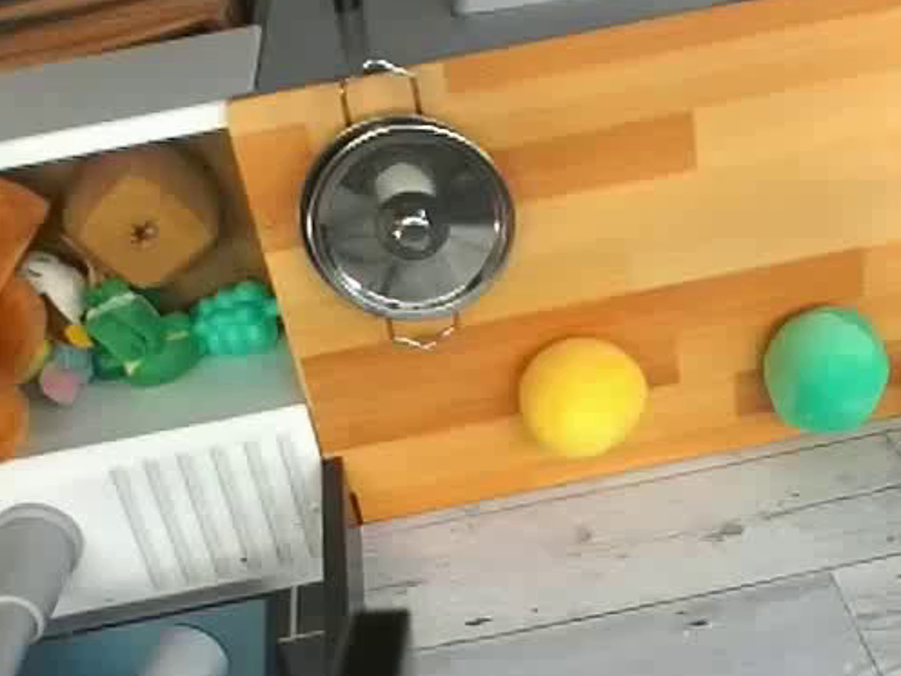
**Question:** How broad is the yellow ball @ (578,384)? Tell me briefly.
**Answer:** Best guess: 0.067 metres.

**Question:** In this image, is the green ball @ (829,357) narrower than 0.096 metres? (yes/no)
**Answer:** yes

**Question:** Could you work out the distance between the green ball @ (829,357) and the yellow ball @ (578,384)? Tell me briefly.
**Answer:** approx 0.130 metres

